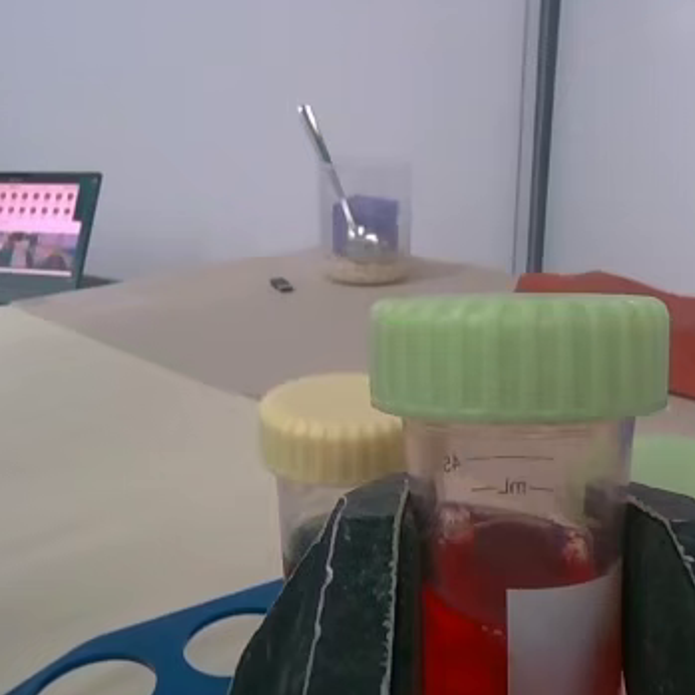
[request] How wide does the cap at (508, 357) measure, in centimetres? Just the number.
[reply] 1.2
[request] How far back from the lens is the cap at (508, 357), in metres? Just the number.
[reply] 0.074
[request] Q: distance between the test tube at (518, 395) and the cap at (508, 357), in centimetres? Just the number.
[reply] 0.4
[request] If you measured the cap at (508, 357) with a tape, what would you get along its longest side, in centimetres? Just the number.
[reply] 3.0
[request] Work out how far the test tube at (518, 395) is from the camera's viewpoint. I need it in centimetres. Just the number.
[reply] 7.4
